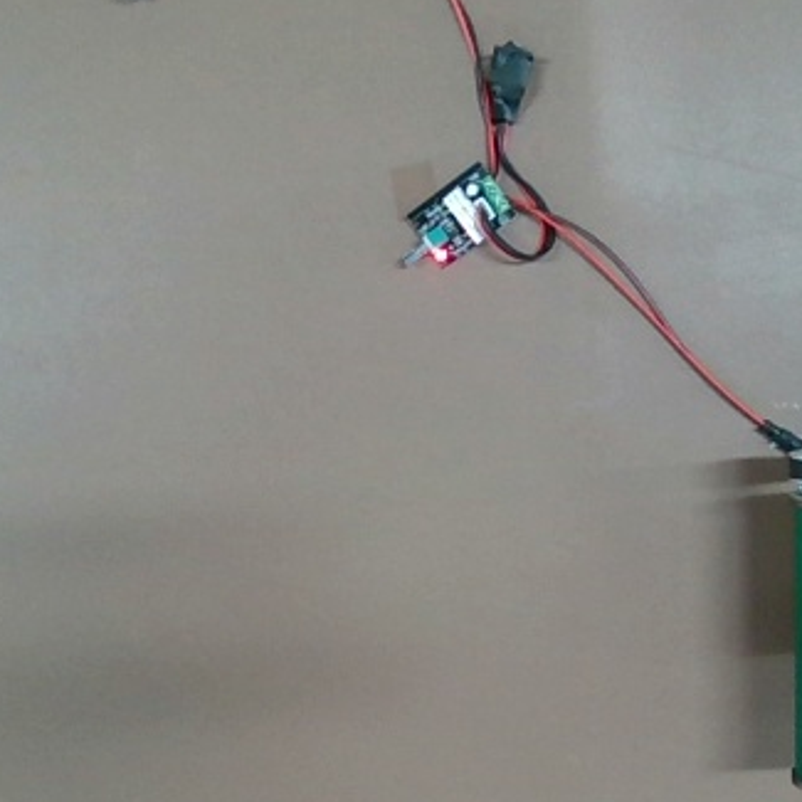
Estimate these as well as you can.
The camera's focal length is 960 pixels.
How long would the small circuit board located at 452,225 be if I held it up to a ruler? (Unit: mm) 64 mm
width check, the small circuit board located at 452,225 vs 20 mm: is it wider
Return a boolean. true
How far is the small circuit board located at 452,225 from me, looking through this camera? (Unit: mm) 515 mm
